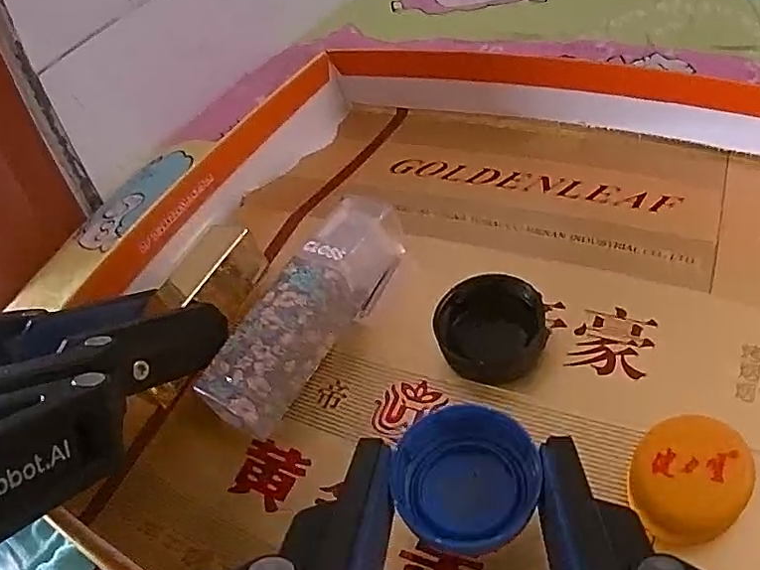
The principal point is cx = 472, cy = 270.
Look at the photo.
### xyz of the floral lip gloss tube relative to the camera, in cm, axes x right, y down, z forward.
(-4.7, 1.0, 16.4)

